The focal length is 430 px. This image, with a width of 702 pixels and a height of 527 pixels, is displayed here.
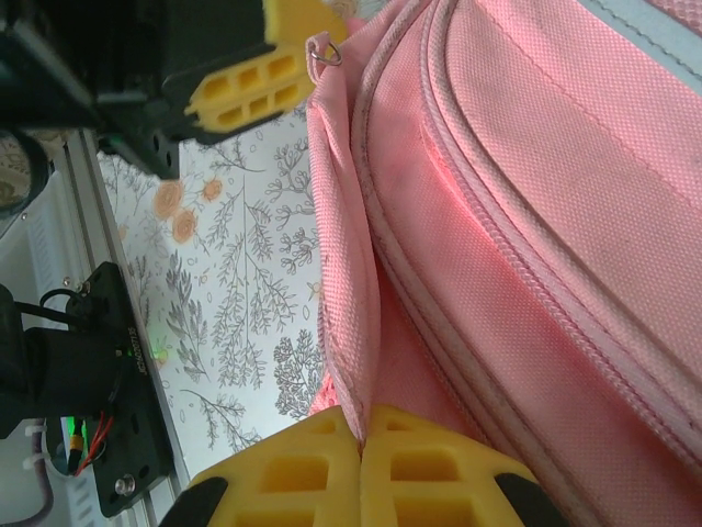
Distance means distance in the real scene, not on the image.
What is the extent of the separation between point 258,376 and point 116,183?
27.5 centimetres

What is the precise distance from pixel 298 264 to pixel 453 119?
182mm

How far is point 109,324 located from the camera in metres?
0.35

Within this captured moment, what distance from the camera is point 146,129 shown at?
0.492ft

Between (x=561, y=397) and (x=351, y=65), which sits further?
(x=351, y=65)

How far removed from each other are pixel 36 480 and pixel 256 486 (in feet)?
1.38

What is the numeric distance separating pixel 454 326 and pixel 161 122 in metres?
0.12

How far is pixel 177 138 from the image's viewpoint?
16.8cm

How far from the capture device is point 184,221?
35.2cm

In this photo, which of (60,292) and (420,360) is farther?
(60,292)

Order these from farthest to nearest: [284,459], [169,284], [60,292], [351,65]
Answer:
[60,292] > [169,284] > [351,65] > [284,459]

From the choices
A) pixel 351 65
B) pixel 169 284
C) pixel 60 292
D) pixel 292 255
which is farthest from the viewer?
pixel 60 292

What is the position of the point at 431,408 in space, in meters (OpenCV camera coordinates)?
(0.018, 0.034, 0.100)

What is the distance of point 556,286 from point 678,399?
31mm

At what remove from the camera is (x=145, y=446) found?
298 millimetres

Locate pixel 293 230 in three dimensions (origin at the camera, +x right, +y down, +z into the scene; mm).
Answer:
(-41, -22, 290)

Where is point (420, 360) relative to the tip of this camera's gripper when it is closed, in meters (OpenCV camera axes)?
(0.015, -0.012, 0.012)

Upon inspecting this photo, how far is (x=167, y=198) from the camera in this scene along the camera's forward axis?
37.3 cm

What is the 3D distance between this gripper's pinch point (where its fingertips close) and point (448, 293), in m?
0.04

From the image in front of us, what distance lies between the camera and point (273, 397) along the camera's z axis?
0.869 feet

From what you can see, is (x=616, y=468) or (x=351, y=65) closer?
(x=616, y=468)

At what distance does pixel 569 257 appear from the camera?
9.6 centimetres

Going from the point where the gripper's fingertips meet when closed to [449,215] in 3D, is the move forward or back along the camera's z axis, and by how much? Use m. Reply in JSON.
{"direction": "forward", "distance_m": 0.024}

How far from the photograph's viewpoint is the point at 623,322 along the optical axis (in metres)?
0.09

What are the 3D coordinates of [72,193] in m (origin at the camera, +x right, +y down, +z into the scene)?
(-0.309, -0.076, 0.465)

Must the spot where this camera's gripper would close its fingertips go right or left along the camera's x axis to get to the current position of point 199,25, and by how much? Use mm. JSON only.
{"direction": "left", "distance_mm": 50}

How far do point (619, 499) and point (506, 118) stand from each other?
0.09m
